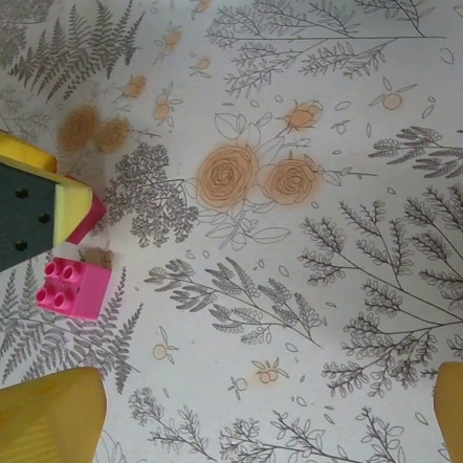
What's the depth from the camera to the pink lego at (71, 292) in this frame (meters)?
0.234 m
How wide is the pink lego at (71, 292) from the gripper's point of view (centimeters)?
3.5 cm
